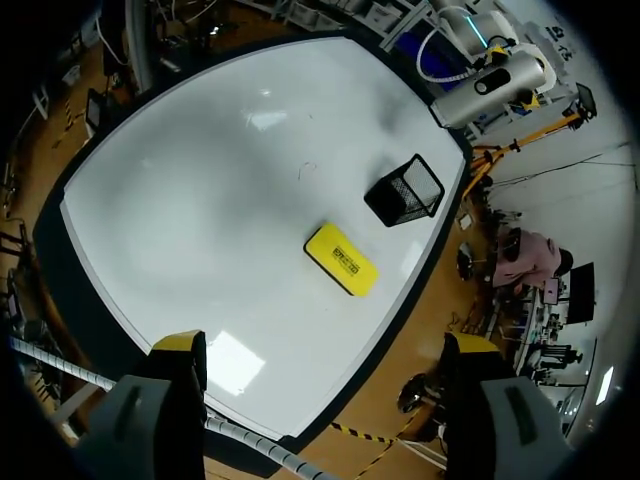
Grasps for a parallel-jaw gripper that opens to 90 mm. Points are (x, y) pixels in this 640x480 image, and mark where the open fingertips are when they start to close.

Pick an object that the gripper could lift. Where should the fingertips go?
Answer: [[336, 299], [366, 252]]

